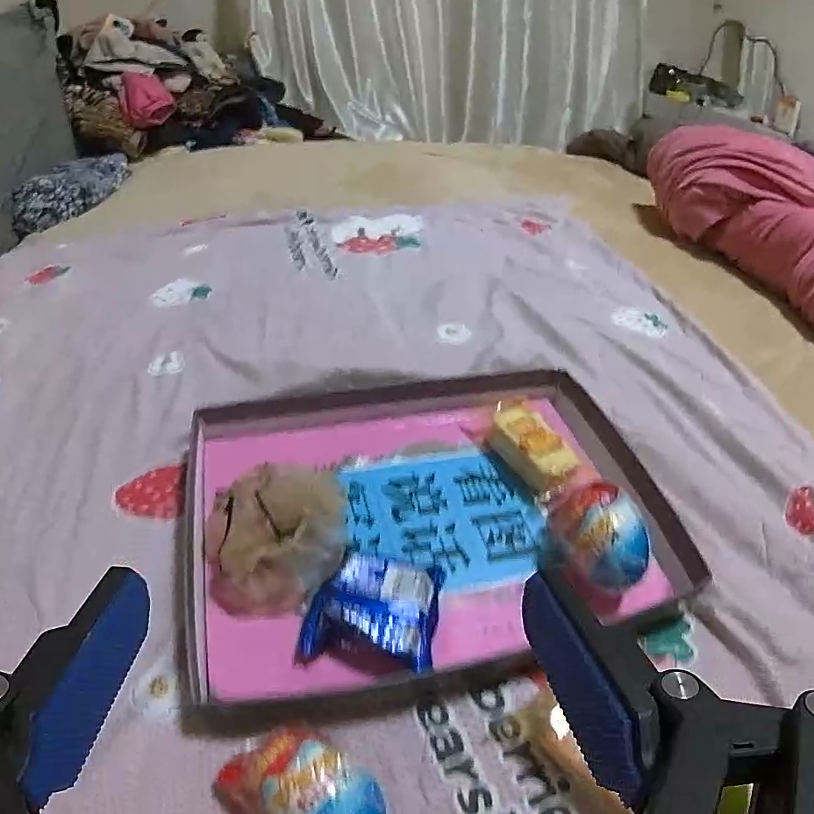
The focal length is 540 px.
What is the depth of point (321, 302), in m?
0.568
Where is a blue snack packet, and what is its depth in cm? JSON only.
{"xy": [381, 603], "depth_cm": 27.6}
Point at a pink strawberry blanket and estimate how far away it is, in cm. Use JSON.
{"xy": [10, 464], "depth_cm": 38.4}
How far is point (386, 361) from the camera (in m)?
0.478
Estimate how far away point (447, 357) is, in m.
0.483
